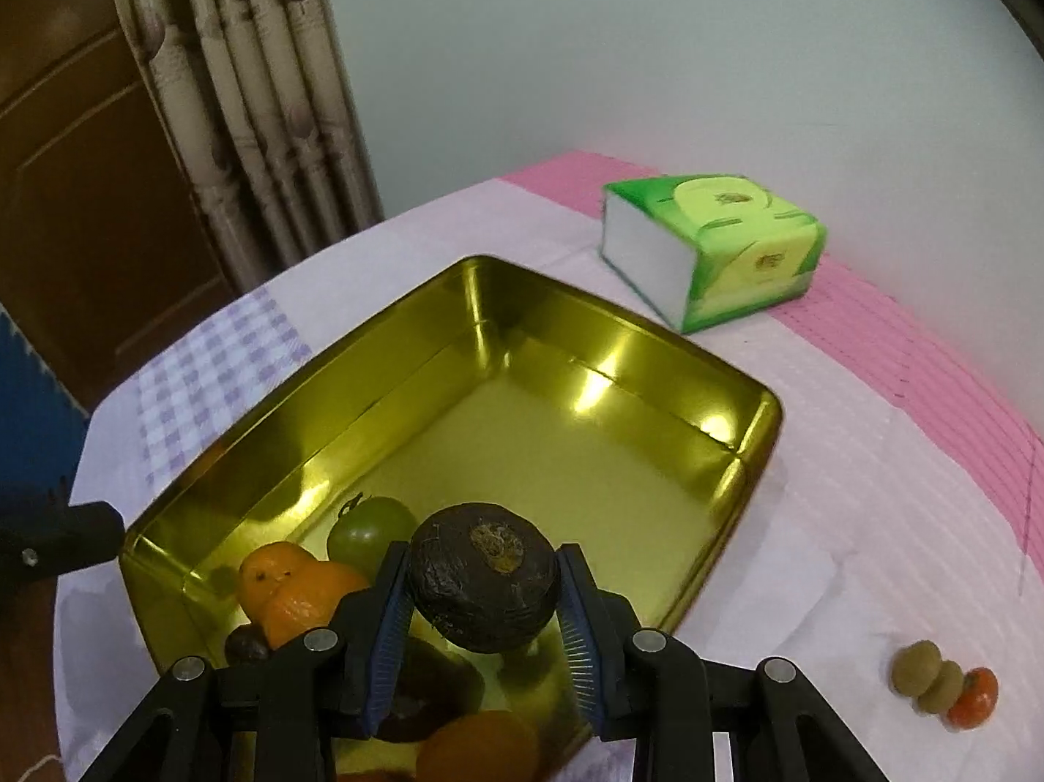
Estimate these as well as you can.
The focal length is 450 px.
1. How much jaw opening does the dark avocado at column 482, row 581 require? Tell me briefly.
Best guess: 3.6 cm.
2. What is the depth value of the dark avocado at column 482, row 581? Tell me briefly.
About 9.7 cm from the camera.
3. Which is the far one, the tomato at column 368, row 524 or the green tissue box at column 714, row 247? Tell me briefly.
The green tissue box, by depth.
